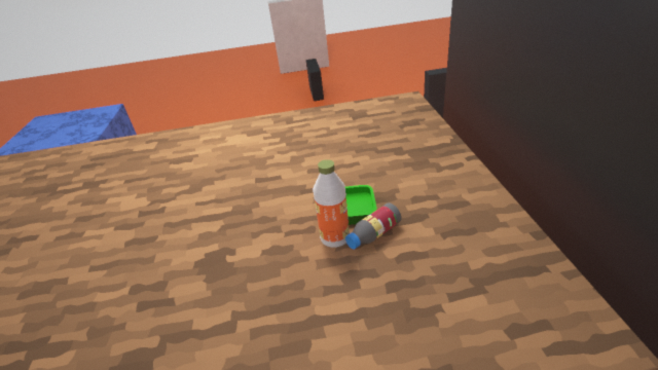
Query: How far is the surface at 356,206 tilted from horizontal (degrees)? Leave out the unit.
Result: 0
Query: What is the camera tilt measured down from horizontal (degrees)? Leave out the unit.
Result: 36
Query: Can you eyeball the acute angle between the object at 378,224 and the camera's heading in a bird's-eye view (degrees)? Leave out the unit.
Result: 54
